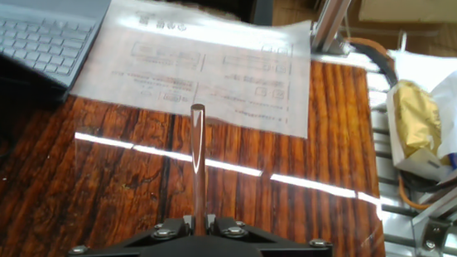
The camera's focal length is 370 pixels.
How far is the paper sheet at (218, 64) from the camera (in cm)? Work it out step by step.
Actual size ~ 34.4 cm
Opposite edges: (95, 42), (308, 80)
Apparent size = sqrt((308 - 95)**2 + (80 - 42)**2) = 216 px
Depth = focal length * actual size / apparent size = 370 * 34.4 / 216 = 58.9 cm
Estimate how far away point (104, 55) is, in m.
0.589
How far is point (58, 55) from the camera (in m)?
0.561
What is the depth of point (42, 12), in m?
0.613
